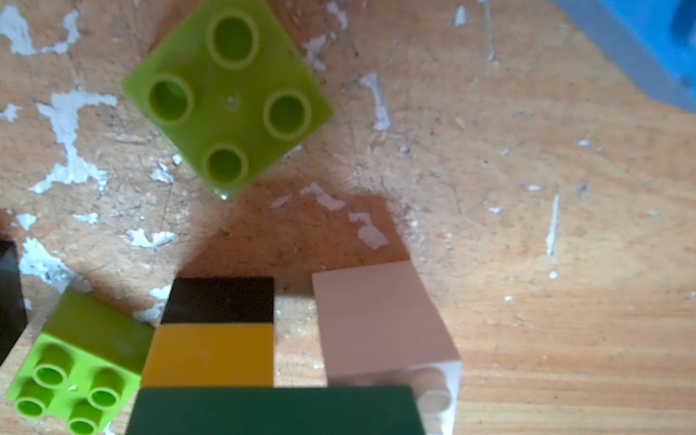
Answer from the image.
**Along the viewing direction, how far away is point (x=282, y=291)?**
roughly 12.7 centimetres

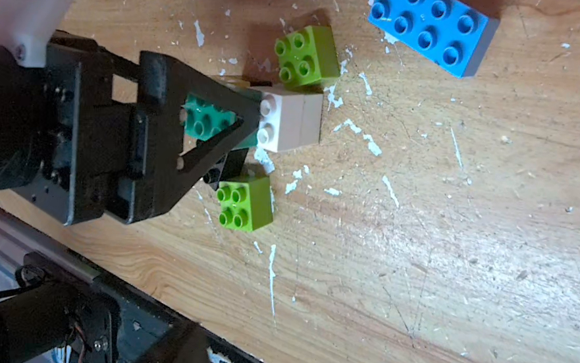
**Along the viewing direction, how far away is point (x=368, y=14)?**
roughly 25.4 centimetres

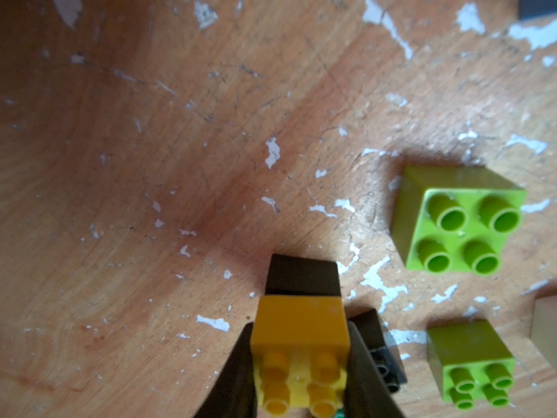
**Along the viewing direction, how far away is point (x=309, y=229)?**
roughly 10.0 centimetres

